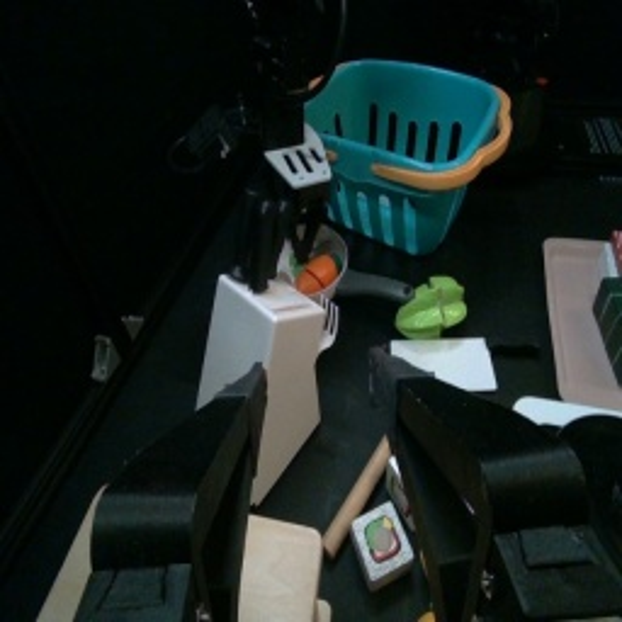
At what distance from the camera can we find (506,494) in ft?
0.23

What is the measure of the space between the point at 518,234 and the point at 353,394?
26.4cm

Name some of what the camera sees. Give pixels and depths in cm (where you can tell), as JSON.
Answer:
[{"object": "yellow-green toy", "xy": [433, 304], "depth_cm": 36.7}, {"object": "white block", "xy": [263, 353]}, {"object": "basket", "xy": [411, 146]}, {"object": "bowl", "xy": [312, 263]}]

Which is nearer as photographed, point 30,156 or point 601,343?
point 30,156

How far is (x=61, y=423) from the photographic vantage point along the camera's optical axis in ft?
1.14

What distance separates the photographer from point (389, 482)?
11.51 inches

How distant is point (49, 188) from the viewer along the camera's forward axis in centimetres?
30.3

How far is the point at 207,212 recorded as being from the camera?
0.51 m

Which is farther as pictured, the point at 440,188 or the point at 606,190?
the point at 606,190

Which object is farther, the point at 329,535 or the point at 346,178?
the point at 346,178

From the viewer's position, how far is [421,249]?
0.43 metres

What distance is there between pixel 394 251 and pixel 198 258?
24.5cm

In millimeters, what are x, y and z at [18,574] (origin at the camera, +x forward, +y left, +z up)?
(294, 229, -153)

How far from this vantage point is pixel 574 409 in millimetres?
308

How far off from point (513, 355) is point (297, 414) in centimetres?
21.5

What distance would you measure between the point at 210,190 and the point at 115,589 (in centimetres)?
48.8

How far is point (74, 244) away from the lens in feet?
1.08

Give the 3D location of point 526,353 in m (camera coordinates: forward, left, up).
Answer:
(0.361, -0.204, -0.029)
